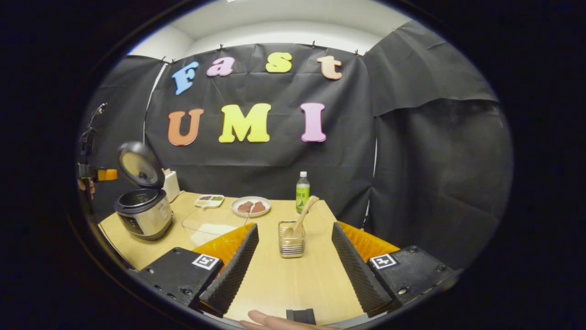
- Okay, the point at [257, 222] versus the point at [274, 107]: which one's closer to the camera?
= point at [257, 222]
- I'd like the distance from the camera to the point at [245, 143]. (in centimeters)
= 95.6
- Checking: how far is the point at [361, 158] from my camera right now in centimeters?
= 94.2
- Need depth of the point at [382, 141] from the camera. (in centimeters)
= 84.3
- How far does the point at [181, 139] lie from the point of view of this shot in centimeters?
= 80.1
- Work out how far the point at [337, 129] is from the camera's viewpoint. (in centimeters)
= 94.7
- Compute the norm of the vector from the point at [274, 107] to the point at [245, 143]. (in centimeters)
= 34.1
